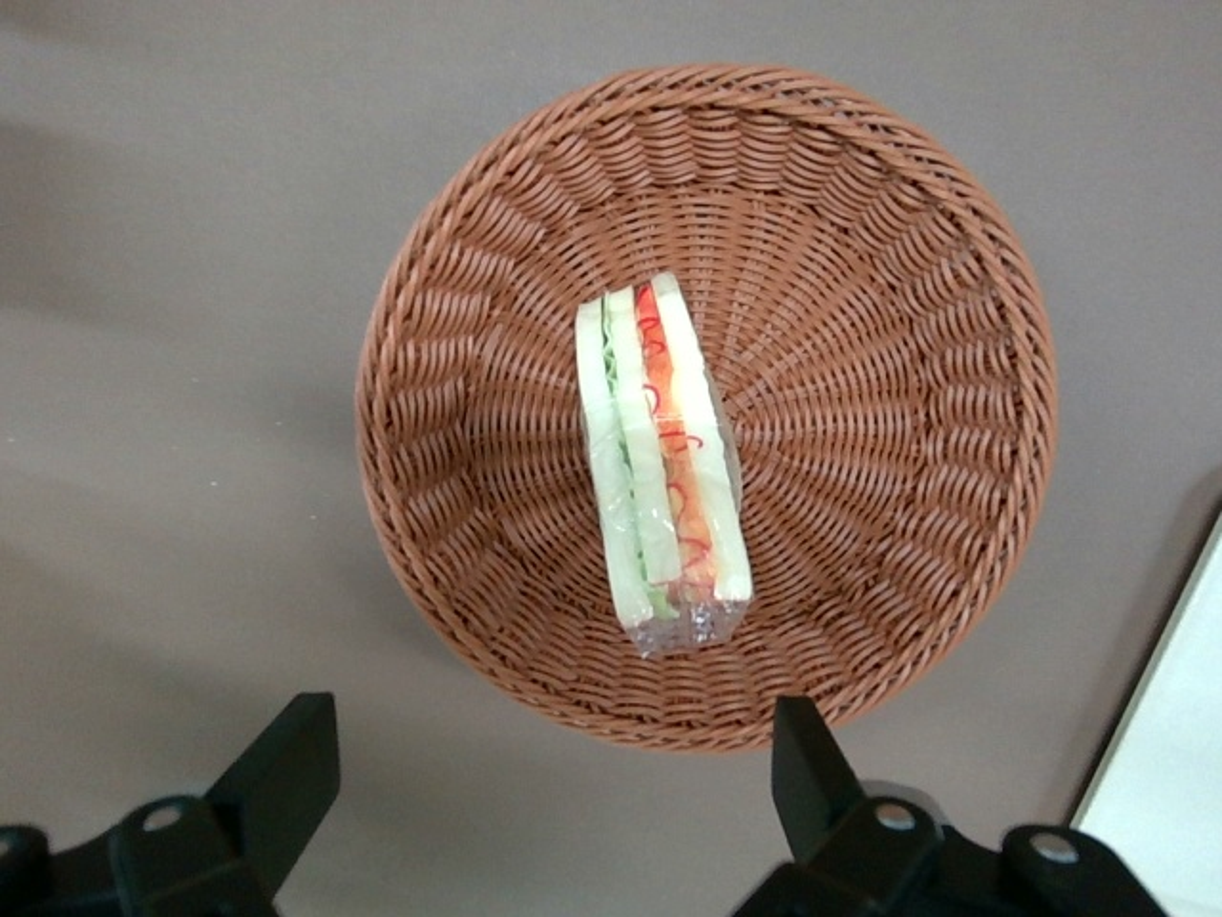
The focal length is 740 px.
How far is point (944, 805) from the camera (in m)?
0.405
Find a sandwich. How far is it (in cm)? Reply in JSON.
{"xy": [659, 459], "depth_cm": 27.2}
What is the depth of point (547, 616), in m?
0.363
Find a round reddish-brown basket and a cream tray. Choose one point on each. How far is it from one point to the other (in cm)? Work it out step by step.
Round reddish-brown basket: at (478, 383), depth ≈ 35.2 cm
Cream tray: at (1167, 763), depth ≈ 39.4 cm
Difference across the image ≈ 41.1 cm
Depth difference = 39.4 − 35.2 = 4.2 cm
Straight-line distance = √(difference across the image² + depth difference²) = √(41.1² + 4.2²) = 41.3 cm
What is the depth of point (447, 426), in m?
0.347
